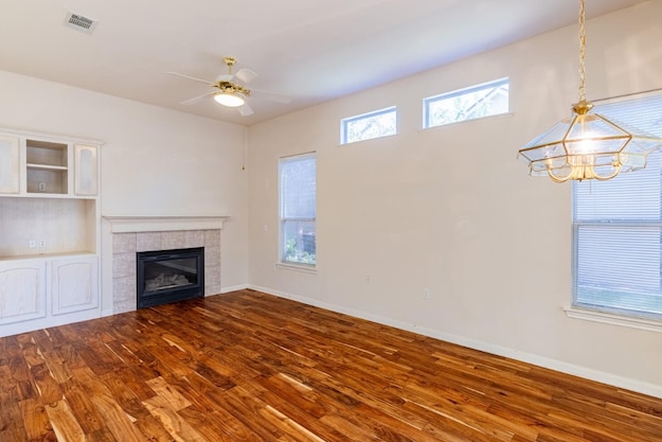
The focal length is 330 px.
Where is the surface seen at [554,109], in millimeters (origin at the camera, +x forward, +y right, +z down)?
(3025, 2047, -1019)

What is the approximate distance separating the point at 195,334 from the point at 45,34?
11.0ft

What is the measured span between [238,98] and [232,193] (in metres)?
2.96

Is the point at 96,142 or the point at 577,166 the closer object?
the point at 577,166

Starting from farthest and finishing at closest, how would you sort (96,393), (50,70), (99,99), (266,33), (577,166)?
(99,99)
(50,70)
(266,33)
(96,393)
(577,166)

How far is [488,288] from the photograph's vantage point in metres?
3.44

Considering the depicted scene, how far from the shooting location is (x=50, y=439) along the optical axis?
2.08m

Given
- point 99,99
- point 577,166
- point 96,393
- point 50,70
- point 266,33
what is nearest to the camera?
point 577,166

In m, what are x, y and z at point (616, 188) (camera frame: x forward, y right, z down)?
(2.78, 2.41, -0.28)

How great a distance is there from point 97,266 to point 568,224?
5.60 m

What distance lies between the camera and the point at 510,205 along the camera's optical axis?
328 cm

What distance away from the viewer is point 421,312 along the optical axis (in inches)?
156

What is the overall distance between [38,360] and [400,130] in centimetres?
455

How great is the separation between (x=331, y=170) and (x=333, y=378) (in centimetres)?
297

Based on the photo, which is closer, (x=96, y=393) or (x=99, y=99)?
(x=96, y=393)

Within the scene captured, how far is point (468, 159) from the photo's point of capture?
3.55 m

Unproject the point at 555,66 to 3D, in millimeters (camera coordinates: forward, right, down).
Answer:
(3026, 2056, -1416)

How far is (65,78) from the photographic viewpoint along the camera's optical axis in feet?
13.7

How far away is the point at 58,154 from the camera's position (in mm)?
4544

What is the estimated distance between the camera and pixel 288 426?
2222 millimetres

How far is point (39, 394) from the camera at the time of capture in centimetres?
261

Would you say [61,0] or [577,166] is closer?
[577,166]

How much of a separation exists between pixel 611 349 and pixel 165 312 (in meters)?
5.21
